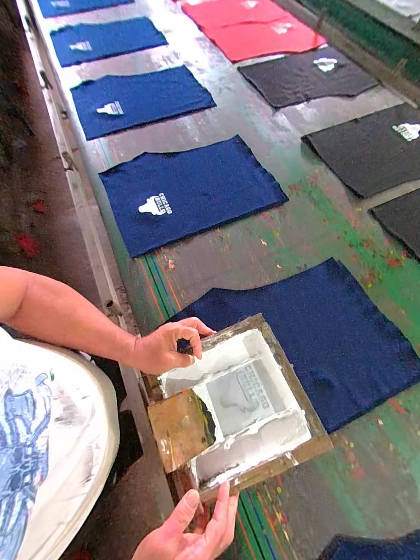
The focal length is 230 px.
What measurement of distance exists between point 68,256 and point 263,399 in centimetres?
180.4

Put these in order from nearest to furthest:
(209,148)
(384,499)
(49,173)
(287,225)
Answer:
(384,499) < (287,225) < (209,148) < (49,173)

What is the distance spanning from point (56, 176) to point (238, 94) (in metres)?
1.69

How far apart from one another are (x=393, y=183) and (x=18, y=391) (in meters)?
1.00

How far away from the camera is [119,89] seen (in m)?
0.89

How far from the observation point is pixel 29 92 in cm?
171.3

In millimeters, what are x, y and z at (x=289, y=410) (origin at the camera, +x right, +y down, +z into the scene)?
(149, 244, 435)

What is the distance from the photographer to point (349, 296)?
56.1cm

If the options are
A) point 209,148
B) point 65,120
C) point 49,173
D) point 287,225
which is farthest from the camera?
point 49,173

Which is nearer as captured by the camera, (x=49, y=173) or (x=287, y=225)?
(x=287, y=225)

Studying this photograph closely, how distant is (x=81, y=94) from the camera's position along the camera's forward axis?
0.92 meters

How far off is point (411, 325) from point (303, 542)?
47.7 cm

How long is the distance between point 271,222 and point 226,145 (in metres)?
0.31

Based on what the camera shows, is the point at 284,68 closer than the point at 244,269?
No

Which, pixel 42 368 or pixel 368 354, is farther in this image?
pixel 368 354

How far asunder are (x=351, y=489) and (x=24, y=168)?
2.51 metres

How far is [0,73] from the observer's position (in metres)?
1.69

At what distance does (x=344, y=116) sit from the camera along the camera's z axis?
2.726 feet

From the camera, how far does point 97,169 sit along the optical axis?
742 mm

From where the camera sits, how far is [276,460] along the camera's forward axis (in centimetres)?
38.3

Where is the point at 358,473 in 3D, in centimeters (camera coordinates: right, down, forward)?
(27.6, 35.8, 43.0)

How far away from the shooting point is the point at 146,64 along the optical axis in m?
0.98

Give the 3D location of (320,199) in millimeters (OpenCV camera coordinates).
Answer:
(340, -247, 714)
